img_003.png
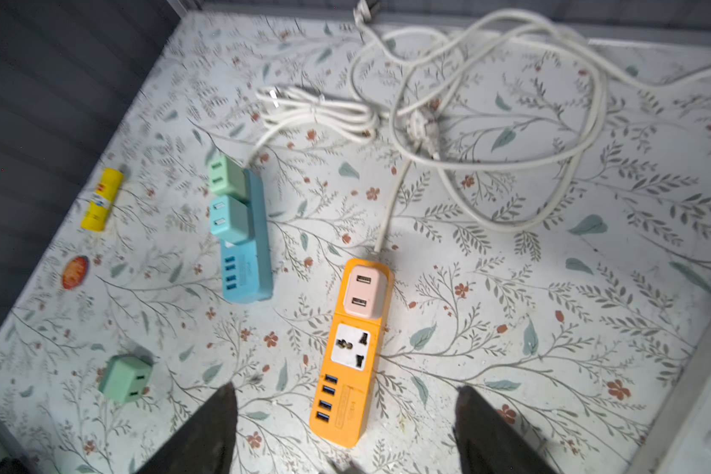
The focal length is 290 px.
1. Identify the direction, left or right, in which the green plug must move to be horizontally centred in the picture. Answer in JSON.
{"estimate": "right"}
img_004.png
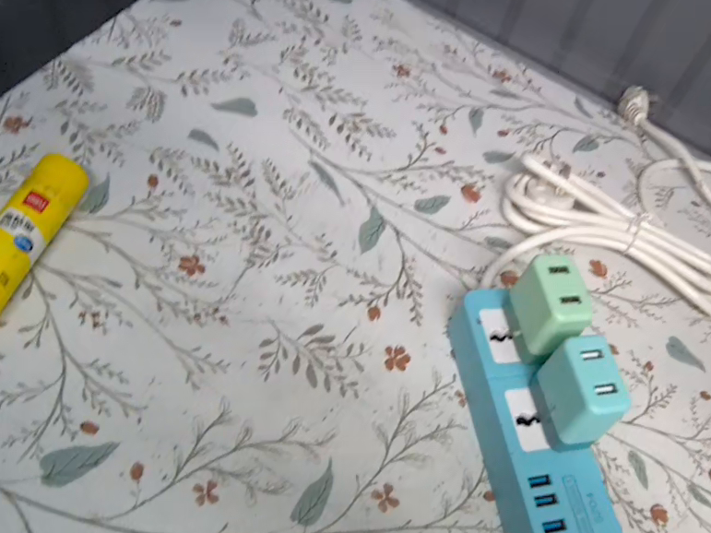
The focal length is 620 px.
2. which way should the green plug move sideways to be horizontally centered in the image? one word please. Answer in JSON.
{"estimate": "left"}
